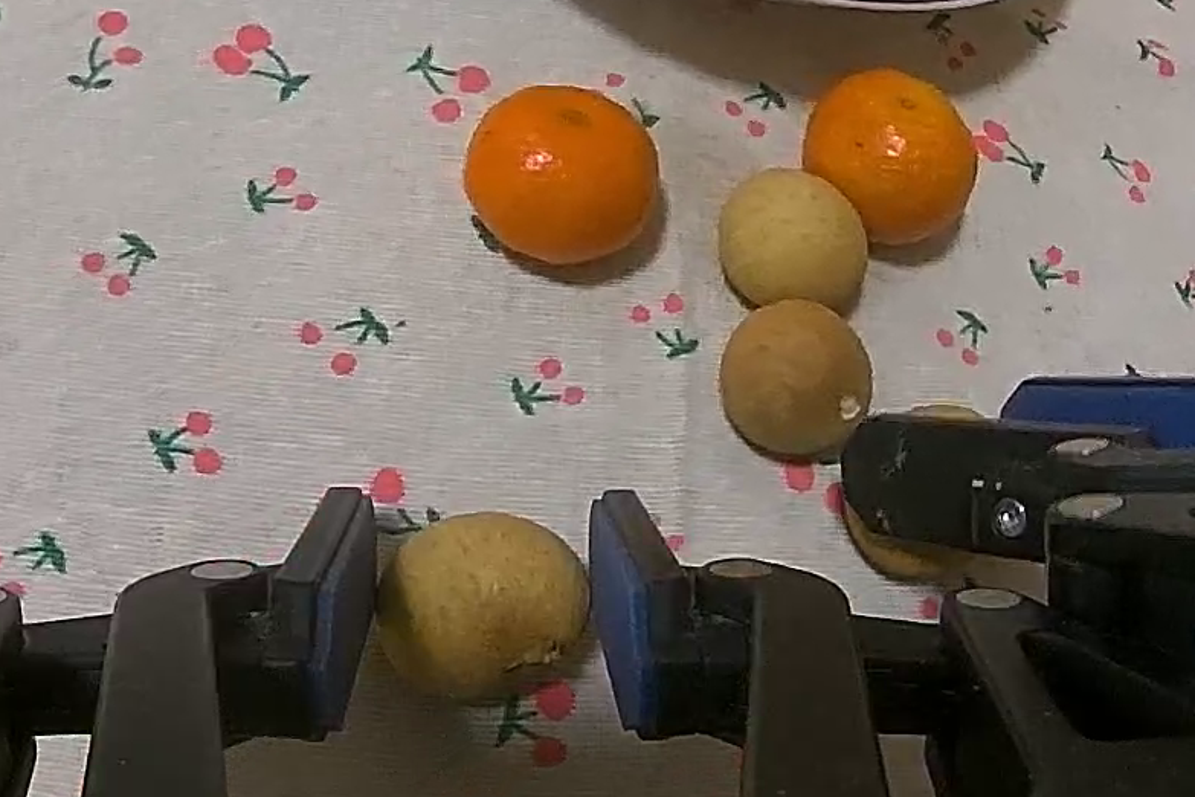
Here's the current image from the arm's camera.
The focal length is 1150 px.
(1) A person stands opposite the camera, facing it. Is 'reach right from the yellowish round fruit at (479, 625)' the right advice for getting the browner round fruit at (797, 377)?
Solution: no
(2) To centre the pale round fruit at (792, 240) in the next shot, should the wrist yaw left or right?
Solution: right
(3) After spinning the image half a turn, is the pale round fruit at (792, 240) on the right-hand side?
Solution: no
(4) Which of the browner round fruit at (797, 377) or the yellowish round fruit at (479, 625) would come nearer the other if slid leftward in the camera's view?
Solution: the browner round fruit
